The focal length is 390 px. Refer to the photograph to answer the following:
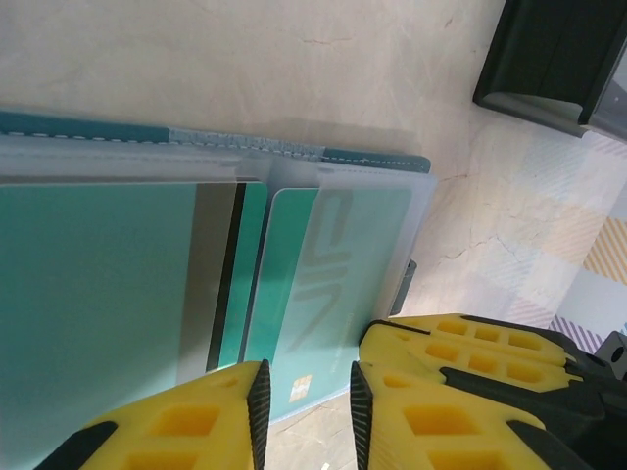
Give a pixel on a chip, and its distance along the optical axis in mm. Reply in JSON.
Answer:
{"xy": [300, 389], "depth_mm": 136}

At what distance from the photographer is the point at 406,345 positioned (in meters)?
0.127

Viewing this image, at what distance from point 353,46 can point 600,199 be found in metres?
0.463

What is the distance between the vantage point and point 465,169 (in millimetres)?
181

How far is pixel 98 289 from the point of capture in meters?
0.073

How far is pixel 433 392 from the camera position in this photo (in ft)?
0.237

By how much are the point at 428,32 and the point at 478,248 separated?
0.149 metres

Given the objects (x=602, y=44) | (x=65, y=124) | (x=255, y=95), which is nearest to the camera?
(x=65, y=124)

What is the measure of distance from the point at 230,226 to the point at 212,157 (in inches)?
0.64

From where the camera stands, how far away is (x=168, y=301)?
0.281ft

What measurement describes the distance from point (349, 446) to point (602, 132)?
0.676 ft

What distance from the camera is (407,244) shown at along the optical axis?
140 mm

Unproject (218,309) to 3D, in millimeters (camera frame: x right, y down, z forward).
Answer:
(-22, 19, 97)

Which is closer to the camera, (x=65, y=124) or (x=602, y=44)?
(x=65, y=124)

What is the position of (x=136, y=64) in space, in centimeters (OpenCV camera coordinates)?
(-3.3, -3.3, 7.2)

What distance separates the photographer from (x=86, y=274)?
0.232 feet

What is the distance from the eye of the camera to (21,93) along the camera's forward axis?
2.48 inches

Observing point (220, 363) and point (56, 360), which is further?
point (220, 363)
